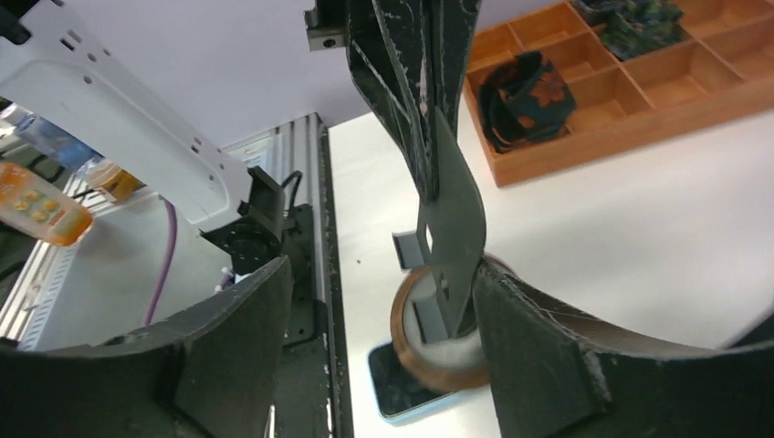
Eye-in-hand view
Q1. The phone seen at [407, 401] sideways from the fingers: how far?
A1. For the phone seen at [407, 401]: 22 mm right.

Q2. Quick one: depth of the phone seen at [407, 401]?
A2. The phone seen at [407, 401] sits about 357 mm away.

